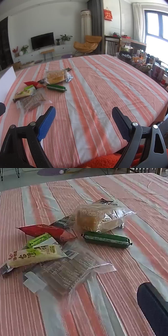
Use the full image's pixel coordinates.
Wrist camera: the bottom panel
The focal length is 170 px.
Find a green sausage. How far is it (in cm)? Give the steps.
Position in the image: (107, 239)
Endpoints: (82, 234), (132, 244)
Span in the image = sqrt((132 - 82)^2 + (244 - 234)^2) = 51 px
True span ≈ 10.7 cm
Distance from the camera = focal length * true span / span in the image = 170 * 10.7 / 51 = 35.7 cm
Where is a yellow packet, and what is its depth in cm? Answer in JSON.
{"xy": [36, 258], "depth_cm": 28.2}
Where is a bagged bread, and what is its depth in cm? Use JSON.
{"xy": [99, 215], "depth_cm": 32.0}
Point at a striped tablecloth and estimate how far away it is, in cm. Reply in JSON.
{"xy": [158, 232], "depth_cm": 37.3}
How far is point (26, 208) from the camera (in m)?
0.506
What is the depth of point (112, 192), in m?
0.571
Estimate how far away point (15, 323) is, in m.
0.218
